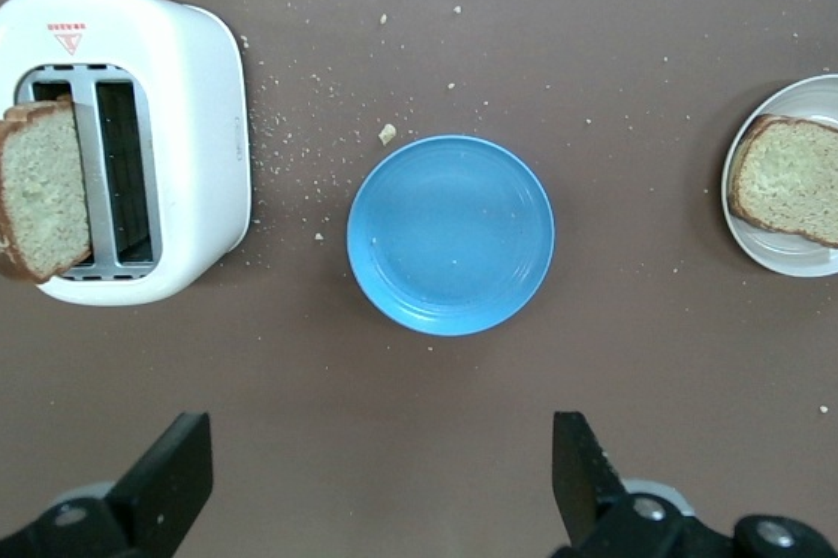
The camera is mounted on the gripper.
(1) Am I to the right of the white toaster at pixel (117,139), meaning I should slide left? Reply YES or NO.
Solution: YES
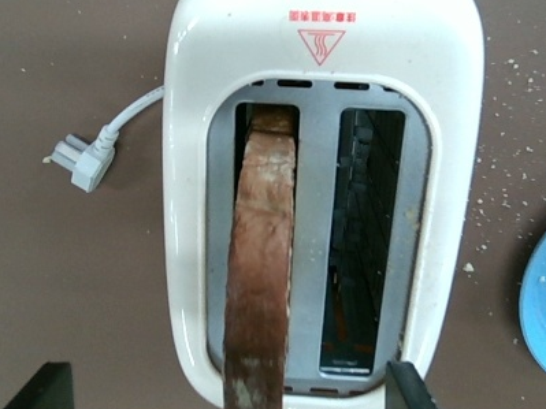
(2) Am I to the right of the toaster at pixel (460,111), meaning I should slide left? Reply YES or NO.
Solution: NO
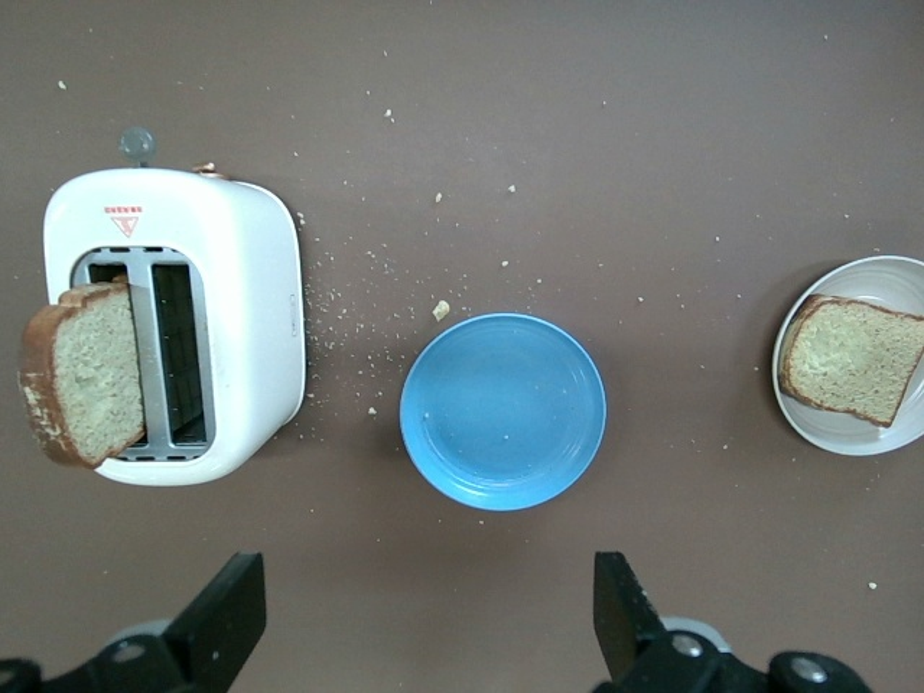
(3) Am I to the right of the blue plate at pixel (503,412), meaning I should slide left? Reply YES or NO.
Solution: NO
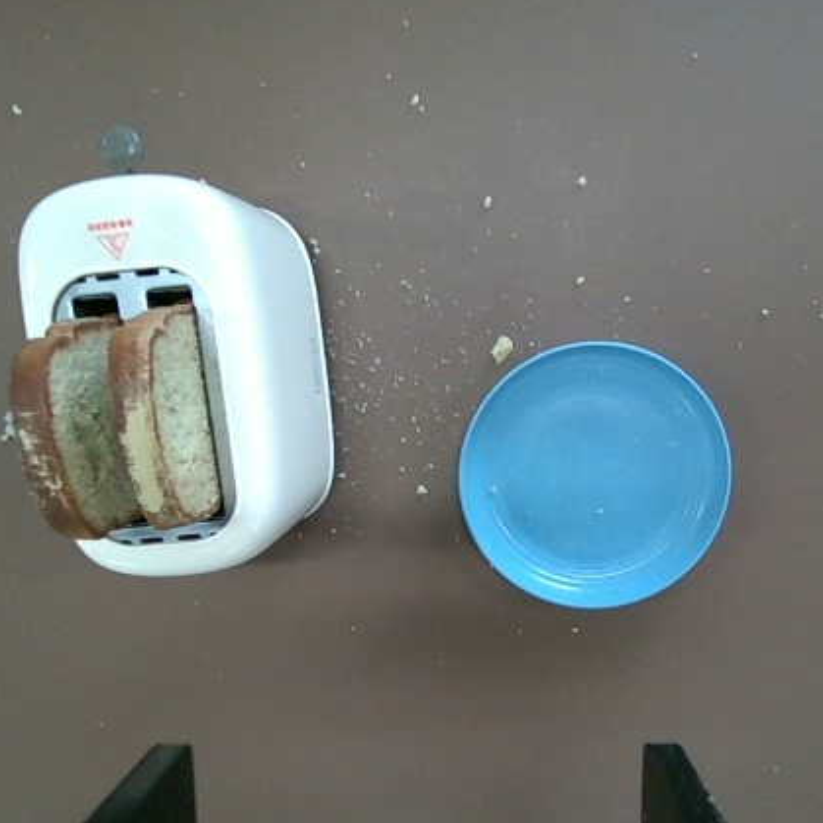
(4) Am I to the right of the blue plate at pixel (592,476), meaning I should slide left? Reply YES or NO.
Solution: NO
